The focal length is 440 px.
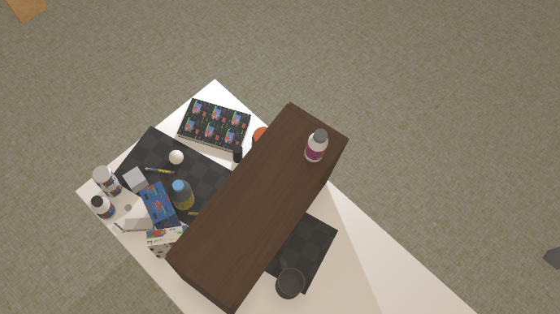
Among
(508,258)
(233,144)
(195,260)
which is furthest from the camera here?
(508,258)

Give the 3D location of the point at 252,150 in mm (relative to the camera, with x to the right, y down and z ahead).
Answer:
(-66, -16, 1047)

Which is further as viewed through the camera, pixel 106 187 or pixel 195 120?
pixel 195 120

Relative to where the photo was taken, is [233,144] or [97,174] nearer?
[97,174]

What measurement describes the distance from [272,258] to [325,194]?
25.8cm

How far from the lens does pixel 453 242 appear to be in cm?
215.4

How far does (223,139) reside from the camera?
1374 millimetres

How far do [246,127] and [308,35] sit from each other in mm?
1332

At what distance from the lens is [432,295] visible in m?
1.262

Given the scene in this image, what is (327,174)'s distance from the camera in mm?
1274

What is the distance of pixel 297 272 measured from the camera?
1.183 m

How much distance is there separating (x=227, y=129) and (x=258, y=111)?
38.29 inches

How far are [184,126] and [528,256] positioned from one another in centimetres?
176.2

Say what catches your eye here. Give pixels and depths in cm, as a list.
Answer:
- bottle (316, 145): 97.6 cm
- mug (289, 281): 123.8 cm
- book (214, 125): 139.1 cm

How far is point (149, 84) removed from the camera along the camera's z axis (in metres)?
2.360

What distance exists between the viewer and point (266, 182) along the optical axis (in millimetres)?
1017

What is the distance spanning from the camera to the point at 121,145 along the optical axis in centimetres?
220.6

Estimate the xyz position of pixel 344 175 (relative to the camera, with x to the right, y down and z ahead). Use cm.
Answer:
(32.0, 9.4, 224.3)
